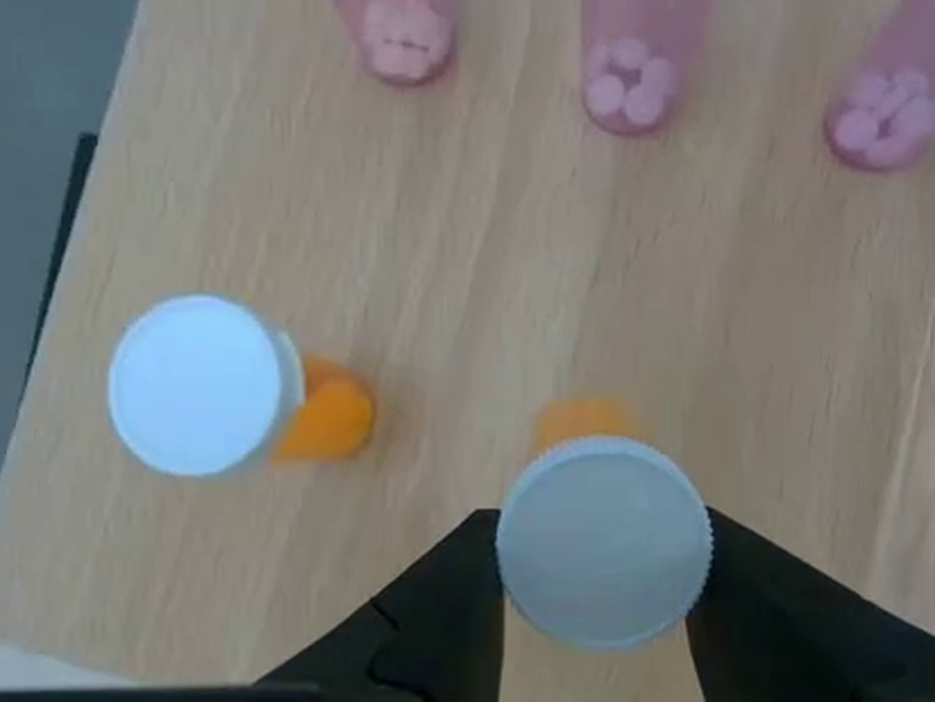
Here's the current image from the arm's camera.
If the white cap at (602, 532) should be pushed toward the pink translucent pill bottle at (391, 48), do the fingers go on its left or right side in the camera image?
Right
Trading the positions of the pink translucent pill bottle at (391, 48) and the white cap at (602, 532), which of them, the pink translucent pill bottle at (391, 48) or the white cap at (602, 532), moves to the right?
The pink translucent pill bottle
Would the pink translucent pill bottle at (391, 48) take up less of the picture if it were relocated to the white cap at (602, 532)'s position?
No
A gripper starting at the camera moves straight at a fixed speed. Which of the pink translucent pill bottle at (391, 48) or the white cap at (602, 532) takes more time to reach?
The pink translucent pill bottle
